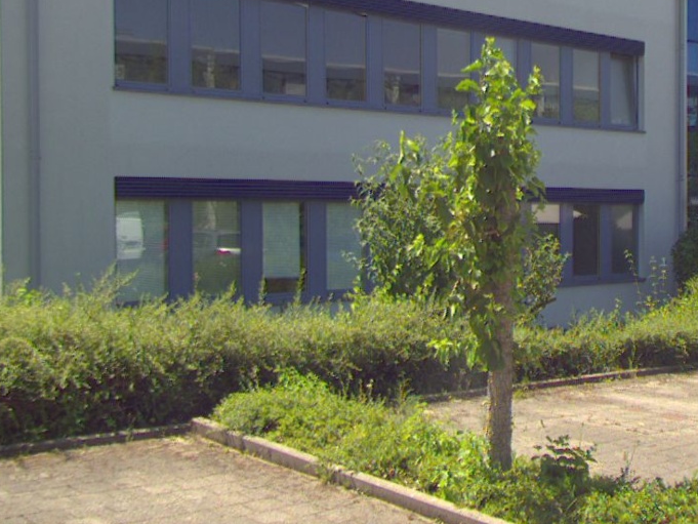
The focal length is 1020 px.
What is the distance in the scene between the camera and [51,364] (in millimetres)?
6925

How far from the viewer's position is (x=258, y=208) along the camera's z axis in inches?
663

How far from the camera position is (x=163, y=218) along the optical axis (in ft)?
52.5

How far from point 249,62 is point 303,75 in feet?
3.58

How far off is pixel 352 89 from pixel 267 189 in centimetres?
256

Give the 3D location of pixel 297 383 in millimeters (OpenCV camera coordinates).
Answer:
(-353, 843, 7498)

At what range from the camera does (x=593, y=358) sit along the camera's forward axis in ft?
33.5

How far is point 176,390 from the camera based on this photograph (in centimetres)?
739

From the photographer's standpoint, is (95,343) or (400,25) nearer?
(95,343)

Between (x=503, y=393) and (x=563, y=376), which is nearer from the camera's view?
(x=503, y=393)

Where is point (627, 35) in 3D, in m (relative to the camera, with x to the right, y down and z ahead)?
(6.12, -4.76, 21.67)

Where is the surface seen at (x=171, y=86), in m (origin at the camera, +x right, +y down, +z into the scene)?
(-2.67, -2.59, 15.88)

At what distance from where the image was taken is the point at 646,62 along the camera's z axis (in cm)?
2213

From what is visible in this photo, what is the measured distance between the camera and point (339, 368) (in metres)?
8.00

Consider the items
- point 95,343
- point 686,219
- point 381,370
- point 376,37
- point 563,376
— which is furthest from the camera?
point 686,219

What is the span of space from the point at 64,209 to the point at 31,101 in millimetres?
1523

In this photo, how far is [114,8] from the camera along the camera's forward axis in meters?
15.4

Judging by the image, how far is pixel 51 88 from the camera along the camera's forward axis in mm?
14702

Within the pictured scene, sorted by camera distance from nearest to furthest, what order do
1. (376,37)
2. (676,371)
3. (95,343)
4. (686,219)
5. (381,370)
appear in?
(95,343)
(381,370)
(676,371)
(376,37)
(686,219)

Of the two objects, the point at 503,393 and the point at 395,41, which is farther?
the point at 395,41

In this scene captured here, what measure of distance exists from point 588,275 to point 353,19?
24.7 feet

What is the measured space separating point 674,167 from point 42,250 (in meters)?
14.3

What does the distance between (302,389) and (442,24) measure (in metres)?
13.1
